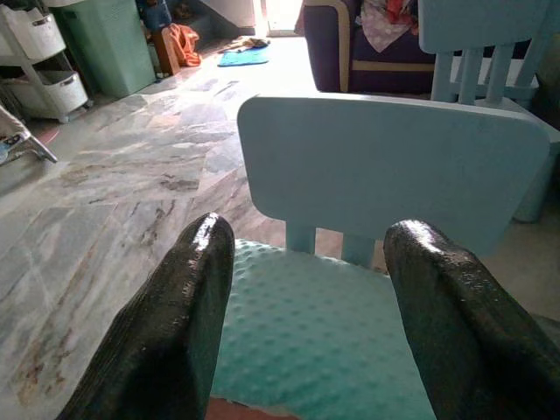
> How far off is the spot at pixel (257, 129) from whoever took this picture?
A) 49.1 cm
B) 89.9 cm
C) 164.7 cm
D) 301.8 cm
A
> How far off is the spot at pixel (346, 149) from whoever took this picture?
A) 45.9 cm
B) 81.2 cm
A
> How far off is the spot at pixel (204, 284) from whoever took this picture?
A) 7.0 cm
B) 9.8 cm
A
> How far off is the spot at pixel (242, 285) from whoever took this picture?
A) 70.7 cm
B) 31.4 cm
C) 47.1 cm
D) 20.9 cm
C
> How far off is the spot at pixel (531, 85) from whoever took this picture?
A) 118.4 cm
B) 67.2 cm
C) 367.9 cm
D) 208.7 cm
A
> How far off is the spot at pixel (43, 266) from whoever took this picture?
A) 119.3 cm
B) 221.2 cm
A
